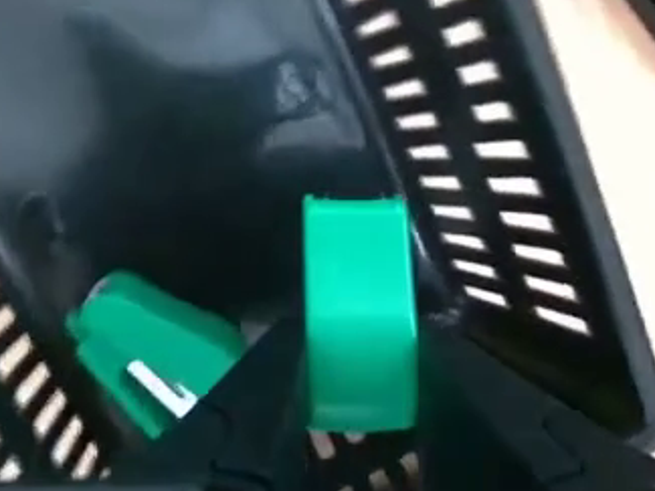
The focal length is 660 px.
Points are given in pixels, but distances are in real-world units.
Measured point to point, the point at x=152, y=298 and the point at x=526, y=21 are 3.3 inches apart.
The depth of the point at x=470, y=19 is 4.1 inches.
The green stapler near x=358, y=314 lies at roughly 3.9 inches from the camera.
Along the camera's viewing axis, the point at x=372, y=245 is 4.1 inches out.
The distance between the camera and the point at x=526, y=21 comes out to 3.8 inches.
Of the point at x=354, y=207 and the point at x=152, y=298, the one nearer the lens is the point at x=354, y=207.
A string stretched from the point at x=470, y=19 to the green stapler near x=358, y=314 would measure 1.9 inches.
